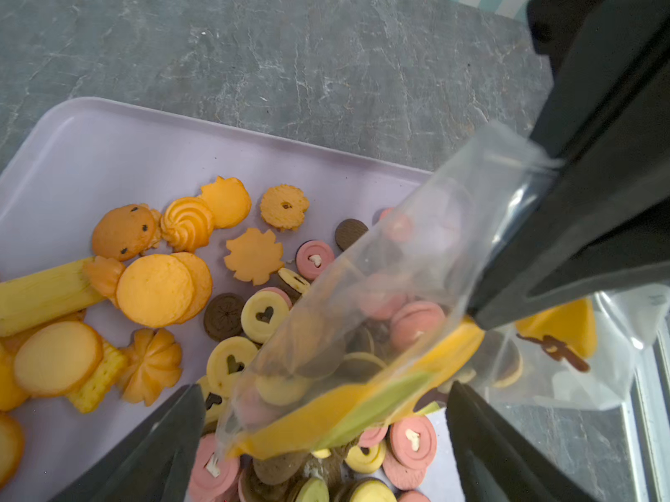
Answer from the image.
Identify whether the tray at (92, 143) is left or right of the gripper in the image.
left
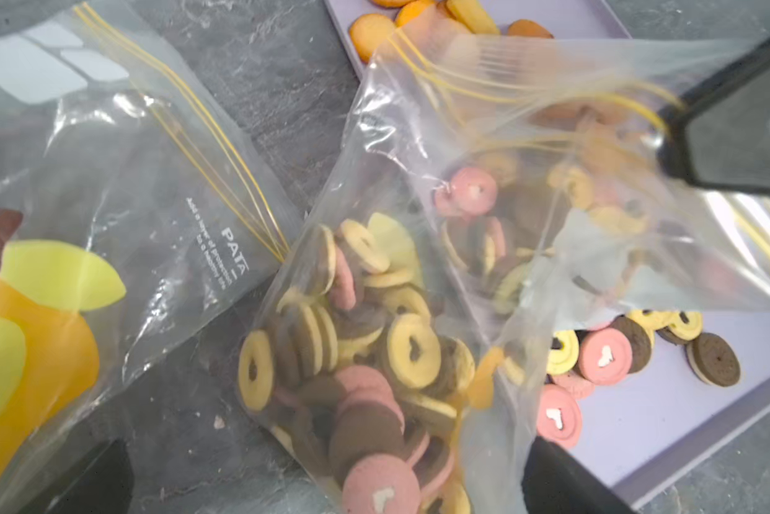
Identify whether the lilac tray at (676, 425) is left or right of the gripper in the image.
right
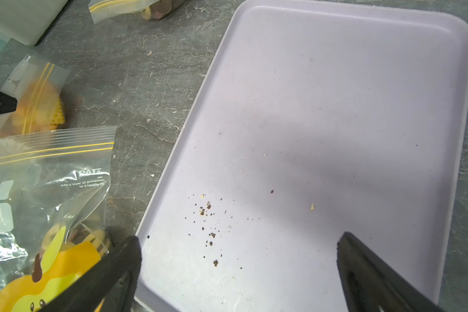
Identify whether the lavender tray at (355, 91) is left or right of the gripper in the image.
right
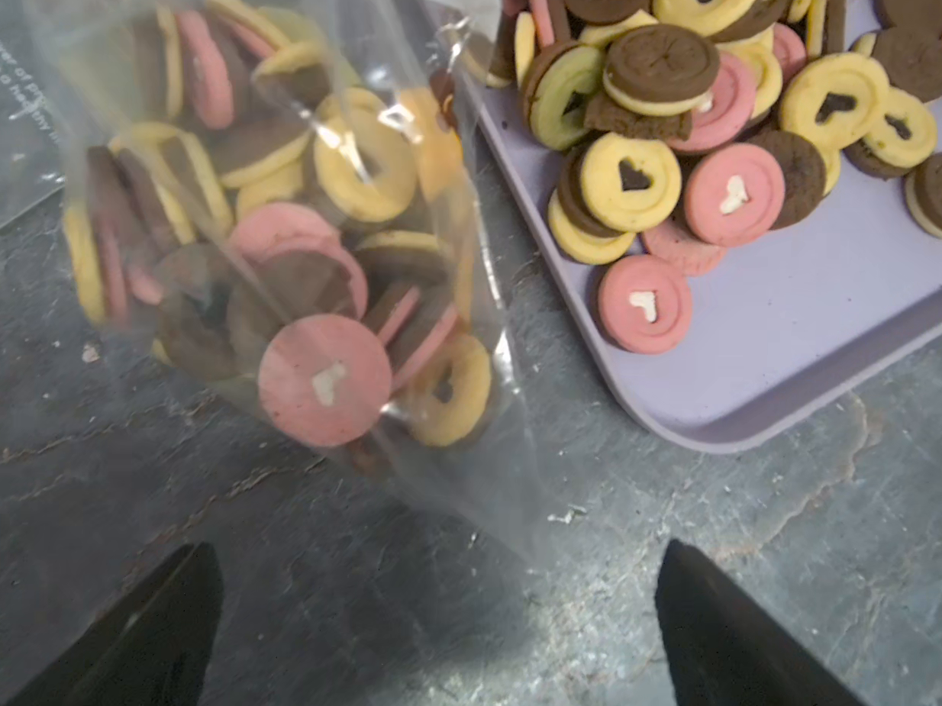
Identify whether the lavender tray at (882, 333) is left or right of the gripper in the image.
right
